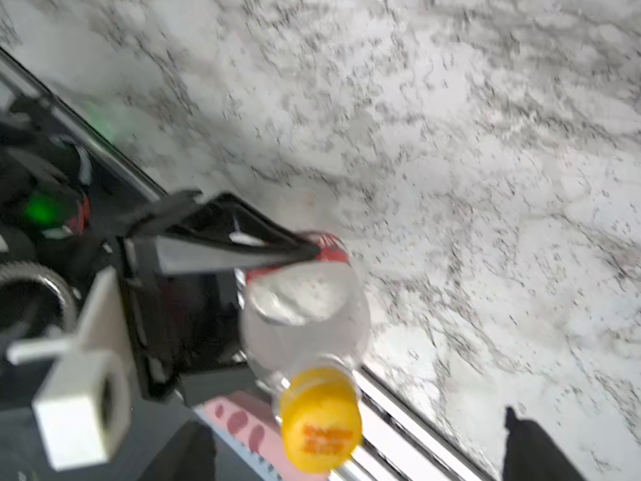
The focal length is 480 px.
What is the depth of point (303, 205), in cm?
44.5
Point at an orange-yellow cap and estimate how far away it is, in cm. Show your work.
Pixel: (320, 406)
Endpoints: (281, 427), (359, 413)
Size in the image = √((359 − 281)² + (427 − 413)²) = 79 px
Real size ≈ 3.1 cm
Depth = focal length × real size / size in the image = 480 × 3.1 / 79 = 18.8 cm
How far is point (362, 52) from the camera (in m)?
0.45
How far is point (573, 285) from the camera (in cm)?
39.7
